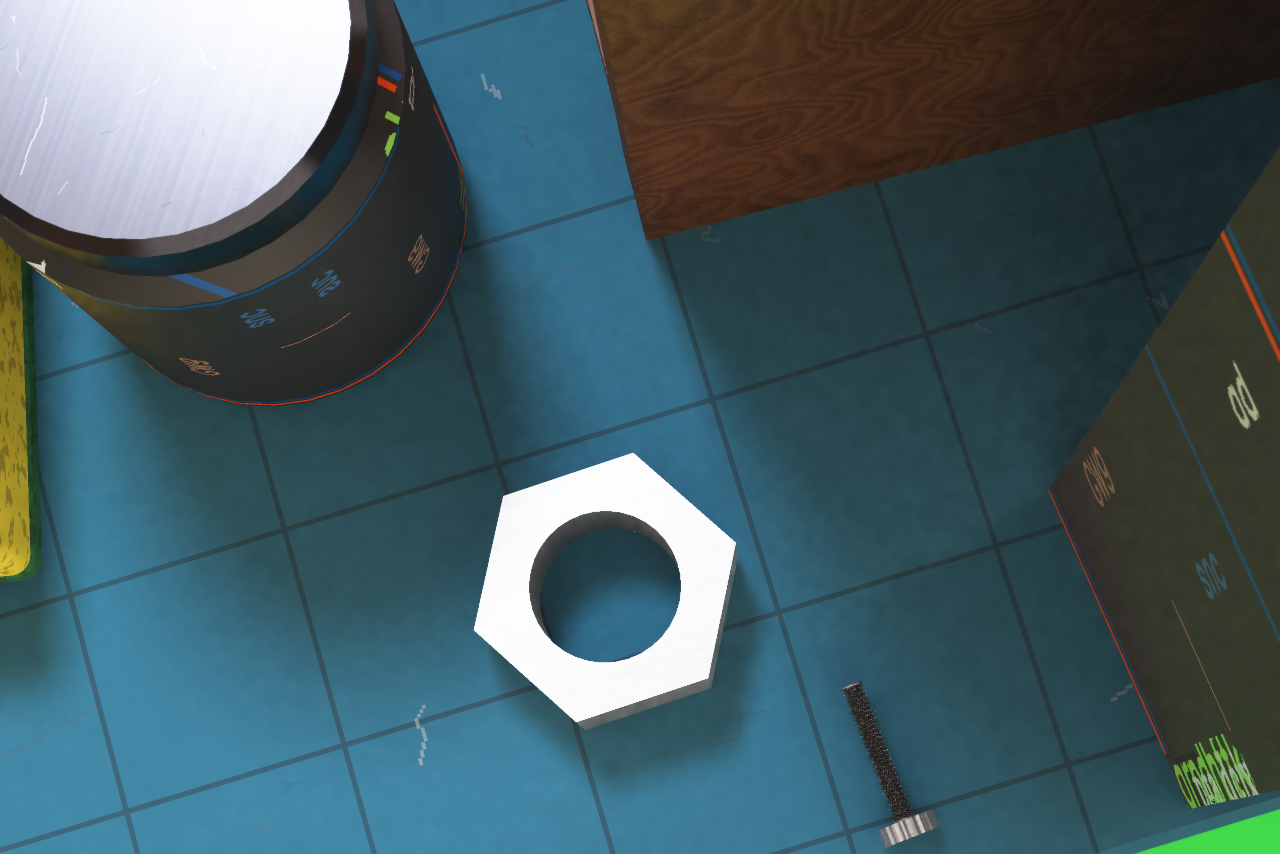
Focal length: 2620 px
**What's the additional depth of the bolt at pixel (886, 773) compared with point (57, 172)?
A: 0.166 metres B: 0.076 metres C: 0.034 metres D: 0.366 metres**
B

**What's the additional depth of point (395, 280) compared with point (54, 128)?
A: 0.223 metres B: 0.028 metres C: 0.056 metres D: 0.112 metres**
C

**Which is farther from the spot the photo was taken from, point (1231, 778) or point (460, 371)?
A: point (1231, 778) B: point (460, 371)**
B

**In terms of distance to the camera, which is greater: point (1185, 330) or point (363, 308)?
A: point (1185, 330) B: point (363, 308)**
B

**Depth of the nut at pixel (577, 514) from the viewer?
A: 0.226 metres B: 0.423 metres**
B

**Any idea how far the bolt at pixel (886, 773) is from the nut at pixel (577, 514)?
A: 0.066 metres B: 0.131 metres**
A

